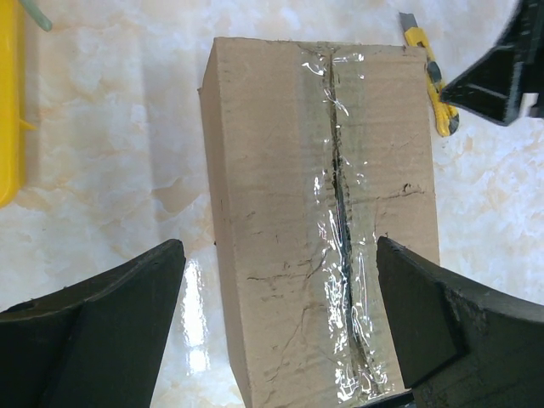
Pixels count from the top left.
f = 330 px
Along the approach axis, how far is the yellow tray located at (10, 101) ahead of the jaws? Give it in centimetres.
11 centimetres
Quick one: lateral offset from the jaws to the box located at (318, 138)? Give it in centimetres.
3 centimetres to the right
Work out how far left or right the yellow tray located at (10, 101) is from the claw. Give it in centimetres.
18 centimetres to the left
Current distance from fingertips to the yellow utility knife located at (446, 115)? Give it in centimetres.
33 centimetres
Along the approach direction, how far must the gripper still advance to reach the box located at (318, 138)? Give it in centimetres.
11 centimetres
